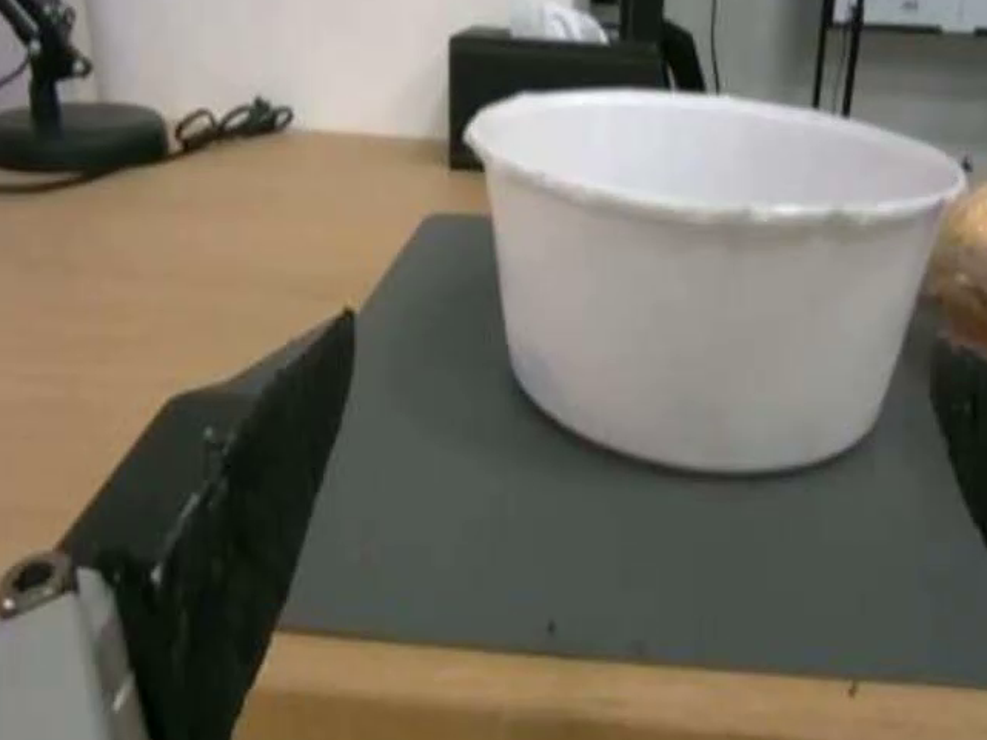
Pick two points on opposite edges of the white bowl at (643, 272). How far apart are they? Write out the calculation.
Physical span ≈ 17.3 cm
Edges: (497, 250), (908, 314)
Span in the image = √((908 - 497)² + (314 - 250)²) = 416 px
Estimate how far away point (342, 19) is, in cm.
81.2
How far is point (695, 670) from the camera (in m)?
0.23
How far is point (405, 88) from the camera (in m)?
0.83
